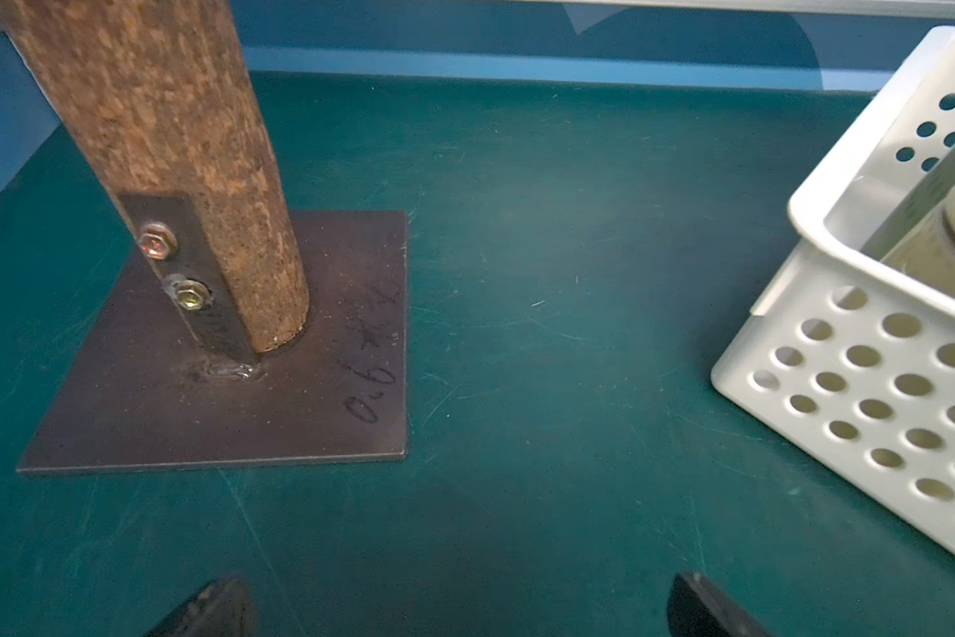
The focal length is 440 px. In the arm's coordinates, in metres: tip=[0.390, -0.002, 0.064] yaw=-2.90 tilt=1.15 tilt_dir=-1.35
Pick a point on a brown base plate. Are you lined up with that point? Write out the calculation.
Brown base plate: at (138, 411)
Where the gripper would land if it went straight down: (455, 624)
Error right in the picture ≈ -0.124 m
Error up in the picture ≈ 0.066 m
Picture right, in the arm's axes = (cos(yaw), sin(yaw)) = (cos(-2.90), sin(-2.90)) = (-0.971, -0.239)
Picture up, in the arm's axes = (-sin(yaw), cos(yaw)) = (0.239, -0.971)
Move = error right * picture right + error up * picture up = -0.124 * (-0.971, -0.239) + 0.066 * (0.239, -0.971) = (0.136, -0.034) m
Goal = tip + move = (0.390, -0.002) + (0.136, -0.034) = (0.526, -0.036) m
Distance to move = sqrt(0.136^2 + (-0.034)^2) = 0.140 m
Lined up (within 0.02 m)? 0.140 >= 0.02, so no
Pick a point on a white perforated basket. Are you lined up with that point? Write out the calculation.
White perforated basket: at (939, 406)
Where the gripper would land if it went straight down: (455, 624)
Error right in the picture ≈ 0.144 m
Error up in the picture ≈ 0.047 m
Picture right, in the arm's axes = (cos(yaw), sin(yaw)) = (cos(-2.90), sin(-2.90)) = (-0.971, -0.239)
Picture up, in the arm's axes = (-sin(yaw), cos(yaw)) = (0.239, -0.971)
Move = error right * picture right + error up * picture up = 0.144 * (-0.971, -0.239) + 0.047 * (0.239, -0.971) = (-0.129, -0.080) m
Goal = tip + move = (0.390, -0.002) + (-0.129, -0.080) = (0.261, -0.082) m
Distance to move = sqrt((-0.129)^2 + (-0.080)^2) = 0.152 m
Lined up (within 0.02 m)? 0.152 >= 0.02, so no
